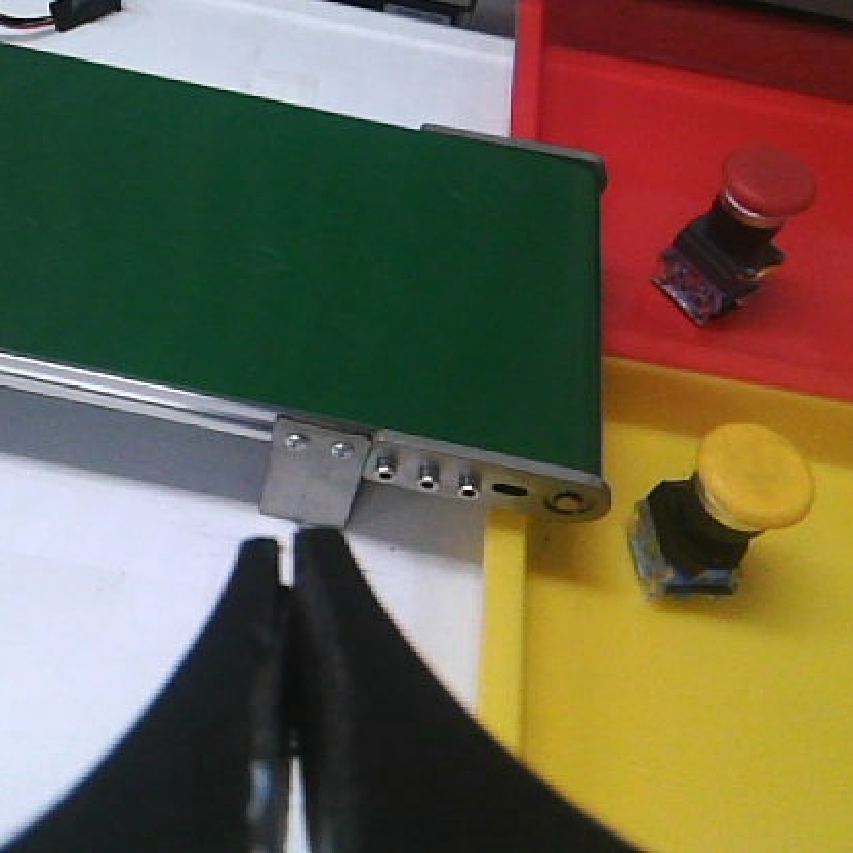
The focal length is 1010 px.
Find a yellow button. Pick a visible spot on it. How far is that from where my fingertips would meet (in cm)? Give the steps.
Where the fingertips would meet: pixel (308, 613), depth ≈ 11.7 cm
Yellow button: pixel (755, 482), depth ≈ 32.9 cm
Ahead = object depth - fingertip depth = 32.9 - 11.7 = 21.2 cm
Right of the fingertips ≈ 15.0 cm
Down from the fingertips ≈ 1.5 cm
Distance = √(ahead² + right² + down²) = √(21.2² + 15.0² + 1.5²) = 26.0 cm
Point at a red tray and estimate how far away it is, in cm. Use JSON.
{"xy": [642, 78], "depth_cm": 56.4}
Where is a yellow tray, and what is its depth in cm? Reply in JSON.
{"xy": [765, 718], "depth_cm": 35.7}
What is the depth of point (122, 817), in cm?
6.4
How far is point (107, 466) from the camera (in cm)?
39.4
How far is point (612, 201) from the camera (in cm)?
50.4
